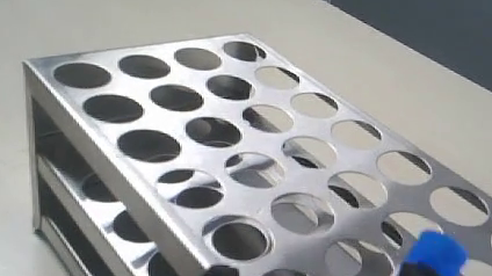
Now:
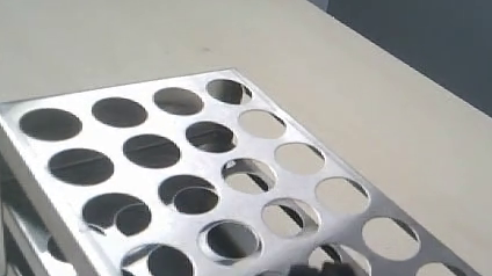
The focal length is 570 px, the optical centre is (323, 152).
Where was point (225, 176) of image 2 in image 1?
[246, 119]
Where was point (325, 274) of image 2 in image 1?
on the gripper
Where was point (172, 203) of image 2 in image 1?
[198, 138]
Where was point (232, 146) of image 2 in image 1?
[251, 95]
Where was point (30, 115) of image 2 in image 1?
[63, 68]
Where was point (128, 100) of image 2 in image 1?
[151, 57]
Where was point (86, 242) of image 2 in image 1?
[123, 166]
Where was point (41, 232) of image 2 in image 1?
[75, 179]
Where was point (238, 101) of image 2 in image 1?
[253, 59]
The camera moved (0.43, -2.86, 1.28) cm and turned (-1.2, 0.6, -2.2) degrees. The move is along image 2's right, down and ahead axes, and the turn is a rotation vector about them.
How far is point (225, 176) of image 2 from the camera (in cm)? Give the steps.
Same point in image 1: (246, 119)
Lens distortion: small
Without the rotation = (246, 119) rotated by (1.2, -0.6, 2.2) degrees = (241, 104)
Parallax in y = 104 − 176 = -72 px
Pixels from centre = 104 − 152 = -48 px
Depth = (focal length × move down − pixels from centre × move ahead) ÷ parallax = (570 × (-2.86) − (-48) × 1.28) ÷ (-72) = (-1630.2 − (-61.44)) ÷ (-72) = -1568.76 ÷ (-72) = 21.8 cm
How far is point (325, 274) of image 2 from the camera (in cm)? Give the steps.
Same point in image 1: it moves with the camera, so can't triangulate
Estimated depth ≈ 11.0 cm
